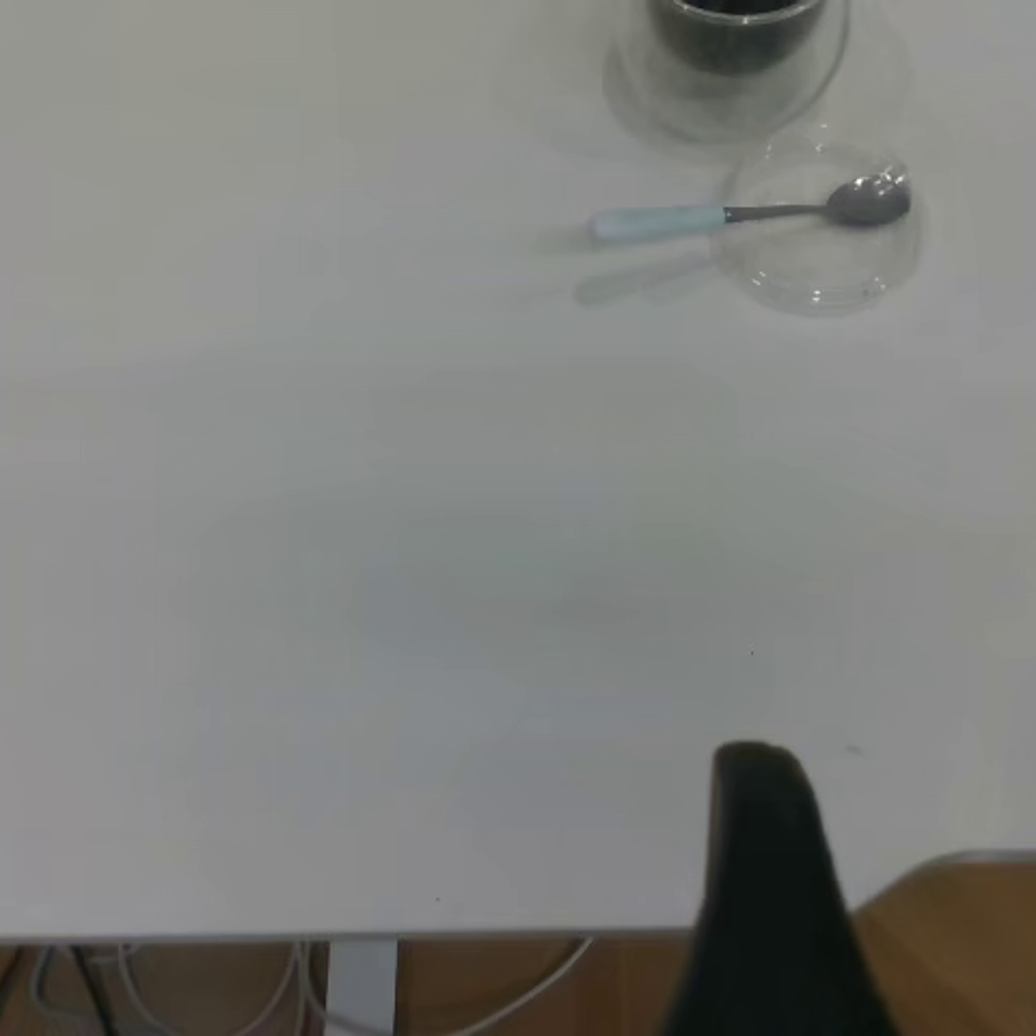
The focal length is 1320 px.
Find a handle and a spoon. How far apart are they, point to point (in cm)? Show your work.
Handle: pixel (622, 225), depth: about 56.9 cm
Spoon: pixel (875, 199), depth: about 56.6 cm
Offset in the image plane: about 10.8 cm
Depth offset = 56.9 - 56.6 = 0.3 cm
Distance = sqrt(offset in the image plane^2 + depth offset^2) = sqrt(10.8^2 + 0.3^2) = 10.8 cm
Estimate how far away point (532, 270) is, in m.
0.56
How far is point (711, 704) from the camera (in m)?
0.48
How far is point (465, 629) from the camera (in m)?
0.50
